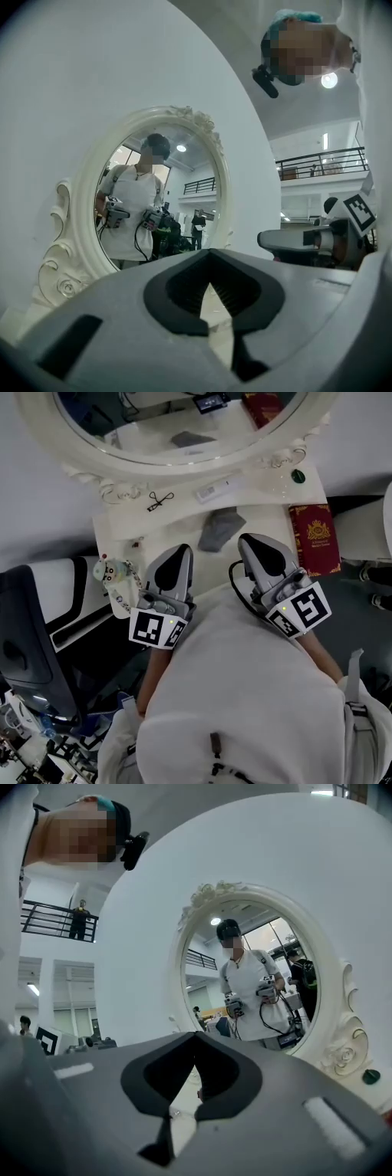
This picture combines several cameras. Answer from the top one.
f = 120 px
1. Could you estimate how far the surface at (x=293, y=177) is from the camera in cm? Answer in JSON.
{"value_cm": 286.3}
2. Could you estimate how far the surface at (x=198, y=91) is from the camera in cm? Answer in JSON.
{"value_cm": 45.3}
3. Could you estimate how far the surface at (x=122, y=109) is from the camera in cm? Answer in JSON.
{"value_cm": 25.8}
